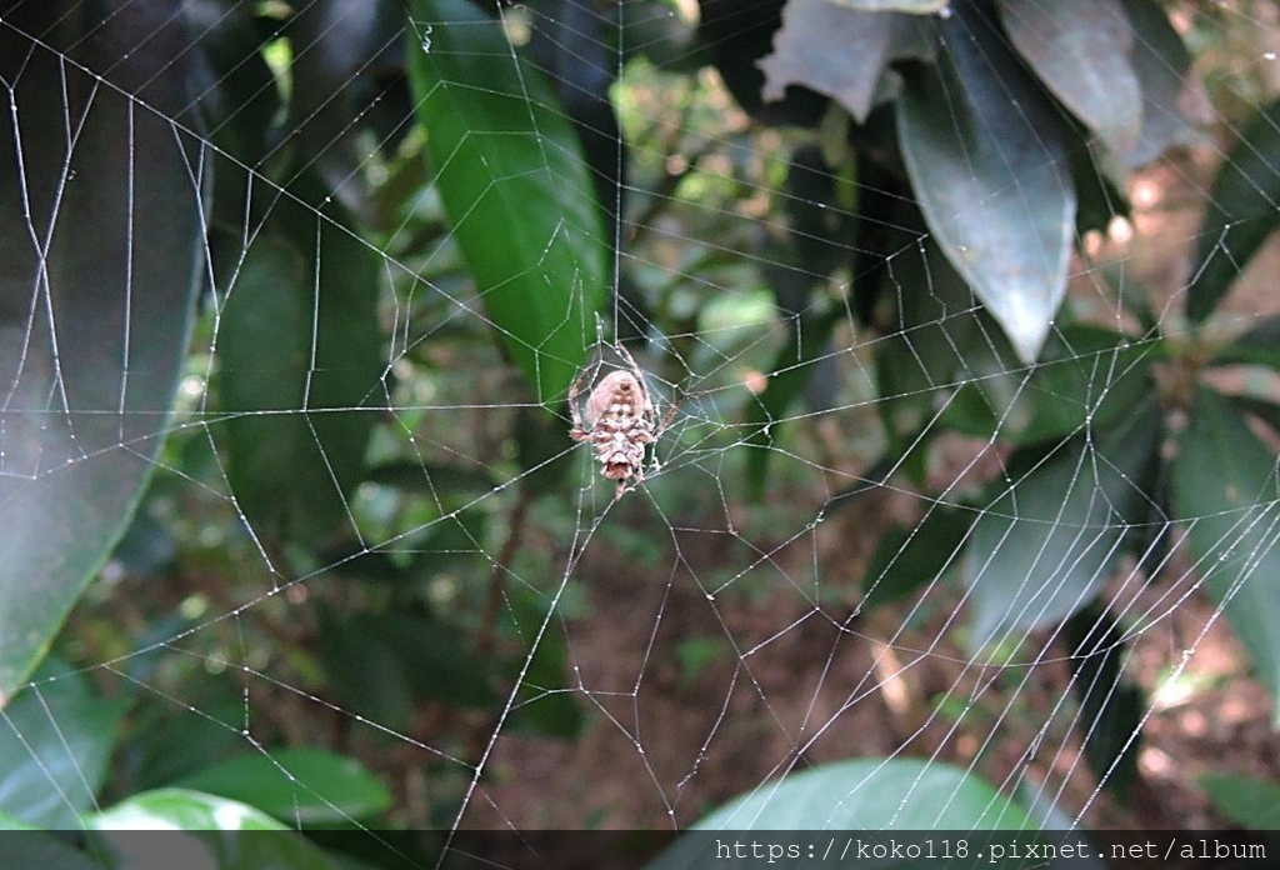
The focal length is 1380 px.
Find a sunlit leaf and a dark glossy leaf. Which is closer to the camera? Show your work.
Sunlit leaf: pixel (870, 800), depth ≈ 25.6 cm
Dark glossy leaf: pixel (299, 375), depth ≈ 30.6 cm
Comparison: 25.6 < 30.6
Answer: sunlit leaf
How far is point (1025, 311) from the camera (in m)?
0.249
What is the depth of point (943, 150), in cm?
26.5
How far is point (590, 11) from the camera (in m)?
0.291
